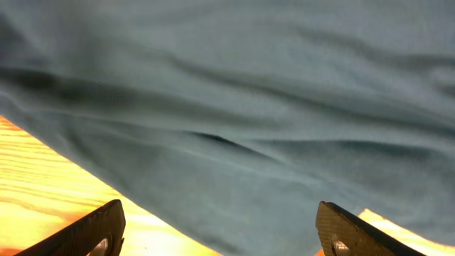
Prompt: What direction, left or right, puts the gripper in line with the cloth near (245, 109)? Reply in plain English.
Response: Relative to the end effector, the cloth falls on the right.

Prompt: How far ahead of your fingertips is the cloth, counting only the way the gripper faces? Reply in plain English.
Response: The along-axis distance from the fingertips to the cloth works out to 14.3 centimetres.

